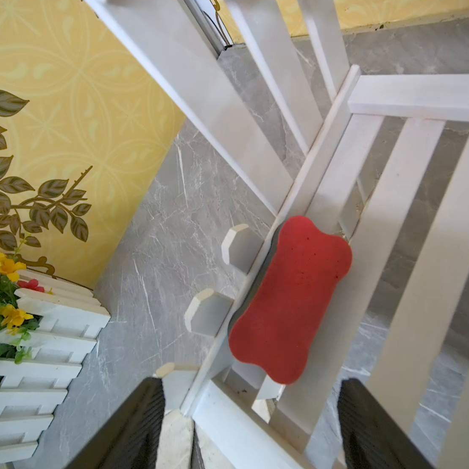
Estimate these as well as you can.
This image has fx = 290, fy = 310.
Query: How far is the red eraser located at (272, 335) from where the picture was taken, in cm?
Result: 13 centimeters
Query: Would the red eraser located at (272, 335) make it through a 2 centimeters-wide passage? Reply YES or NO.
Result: NO
